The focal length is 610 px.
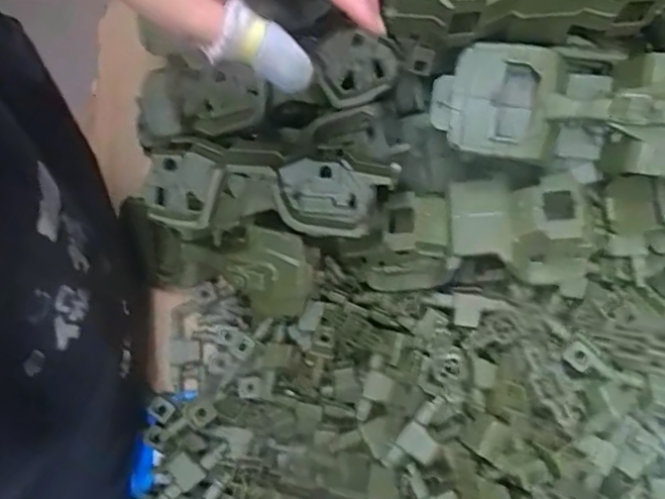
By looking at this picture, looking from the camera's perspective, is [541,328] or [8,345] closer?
[8,345]

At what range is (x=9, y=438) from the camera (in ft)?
0.88

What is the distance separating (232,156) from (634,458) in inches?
14.01

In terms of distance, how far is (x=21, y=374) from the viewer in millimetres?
276

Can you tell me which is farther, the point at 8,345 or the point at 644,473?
the point at 644,473

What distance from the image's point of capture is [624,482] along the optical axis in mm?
431

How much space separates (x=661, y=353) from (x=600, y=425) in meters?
0.07

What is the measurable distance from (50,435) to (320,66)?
31.7 centimetres

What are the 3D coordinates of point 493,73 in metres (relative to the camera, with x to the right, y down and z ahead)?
(0.115, -0.126, 0.442)

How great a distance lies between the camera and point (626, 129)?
0.42m

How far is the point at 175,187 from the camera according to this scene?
0.45 meters

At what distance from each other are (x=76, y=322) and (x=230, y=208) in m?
0.17

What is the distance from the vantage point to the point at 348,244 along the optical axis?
1.596 feet

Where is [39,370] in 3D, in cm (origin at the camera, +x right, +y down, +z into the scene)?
(-14.3, 5.9, 29.4)

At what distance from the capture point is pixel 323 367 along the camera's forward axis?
0.49 m

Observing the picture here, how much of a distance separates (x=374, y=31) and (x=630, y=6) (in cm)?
23.6

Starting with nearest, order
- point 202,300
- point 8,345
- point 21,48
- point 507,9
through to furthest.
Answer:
point 8,345, point 21,48, point 507,9, point 202,300

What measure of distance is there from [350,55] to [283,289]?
0.18 meters

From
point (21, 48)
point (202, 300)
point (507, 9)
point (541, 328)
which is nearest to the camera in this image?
point (21, 48)

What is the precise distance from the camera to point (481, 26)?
0.42m

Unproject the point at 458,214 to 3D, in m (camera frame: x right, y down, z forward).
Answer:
(0.096, -0.027, 0.470)

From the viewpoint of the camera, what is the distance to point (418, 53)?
0.49 metres

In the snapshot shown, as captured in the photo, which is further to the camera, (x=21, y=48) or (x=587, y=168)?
(x=587, y=168)
